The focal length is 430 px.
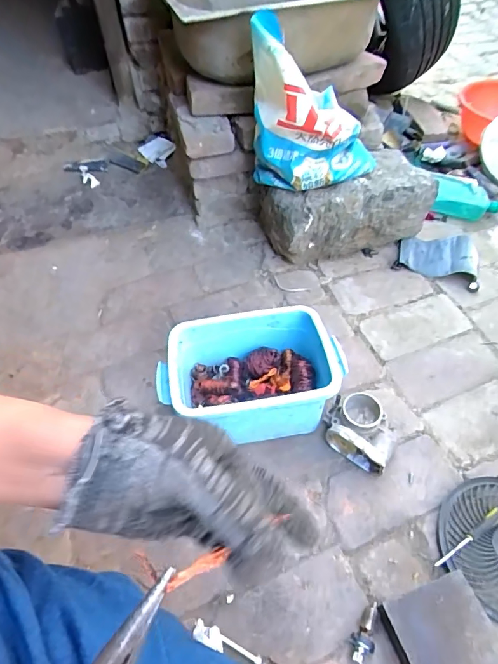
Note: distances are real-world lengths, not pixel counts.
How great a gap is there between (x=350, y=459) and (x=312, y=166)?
1.894 feet

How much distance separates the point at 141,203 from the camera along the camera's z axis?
1.21m

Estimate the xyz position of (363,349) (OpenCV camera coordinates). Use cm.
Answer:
(23.6, 3.6, 87.7)

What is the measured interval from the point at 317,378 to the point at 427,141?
92.7 centimetres

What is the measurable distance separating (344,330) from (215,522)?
28.47 inches

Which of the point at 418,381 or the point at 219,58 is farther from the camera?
the point at 219,58

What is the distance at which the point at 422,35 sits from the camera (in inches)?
42.74

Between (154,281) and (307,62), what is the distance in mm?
613

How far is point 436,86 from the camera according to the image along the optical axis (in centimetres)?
152.6

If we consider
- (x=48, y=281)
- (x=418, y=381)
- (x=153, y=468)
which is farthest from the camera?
(x=48, y=281)

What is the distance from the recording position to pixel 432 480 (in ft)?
2.30

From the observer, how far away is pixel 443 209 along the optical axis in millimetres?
1103

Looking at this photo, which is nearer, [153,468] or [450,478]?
[153,468]

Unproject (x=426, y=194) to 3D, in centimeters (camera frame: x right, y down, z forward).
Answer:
(39.0, -30.2, 93.5)

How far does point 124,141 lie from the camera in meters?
1.36

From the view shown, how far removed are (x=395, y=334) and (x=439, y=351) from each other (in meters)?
0.09

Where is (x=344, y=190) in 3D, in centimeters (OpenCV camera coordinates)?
(20.5, -30.2, 91.1)

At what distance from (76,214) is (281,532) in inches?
44.15

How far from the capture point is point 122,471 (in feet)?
0.72

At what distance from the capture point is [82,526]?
240 millimetres

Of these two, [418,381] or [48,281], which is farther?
[48,281]

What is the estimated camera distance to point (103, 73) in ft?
4.60

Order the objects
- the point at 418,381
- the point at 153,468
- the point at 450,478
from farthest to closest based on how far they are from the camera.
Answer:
the point at 418,381
the point at 450,478
the point at 153,468
